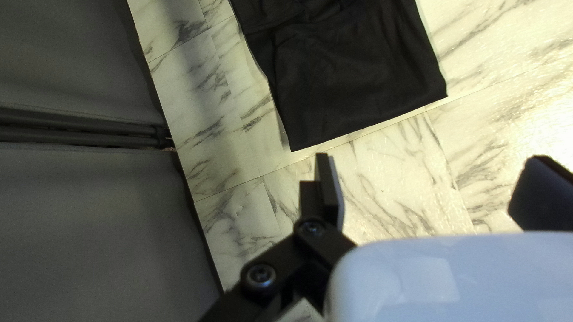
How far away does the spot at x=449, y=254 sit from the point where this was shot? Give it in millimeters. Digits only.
73
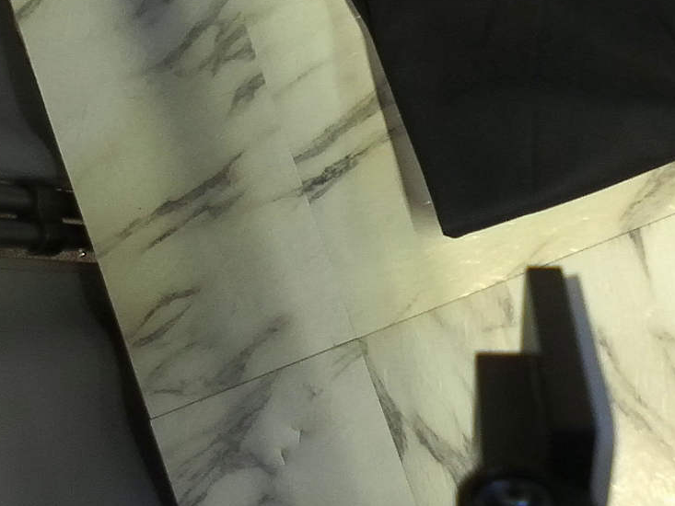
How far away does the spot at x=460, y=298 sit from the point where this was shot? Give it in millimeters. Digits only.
583
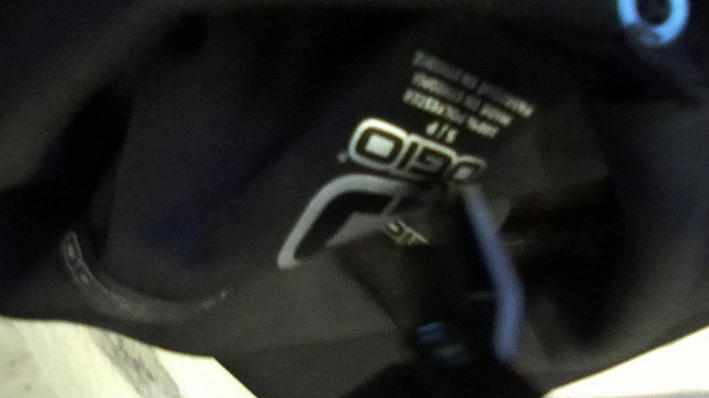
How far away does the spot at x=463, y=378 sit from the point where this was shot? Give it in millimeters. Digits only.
100
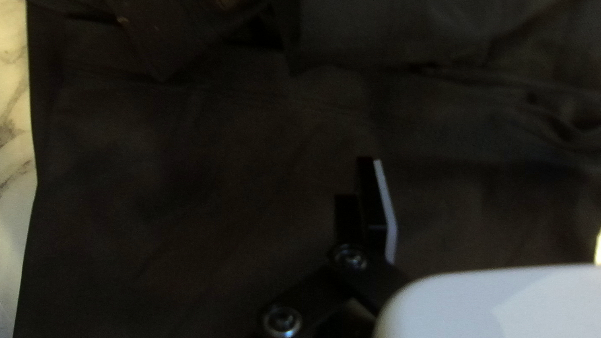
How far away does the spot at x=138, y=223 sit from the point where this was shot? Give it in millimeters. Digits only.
208
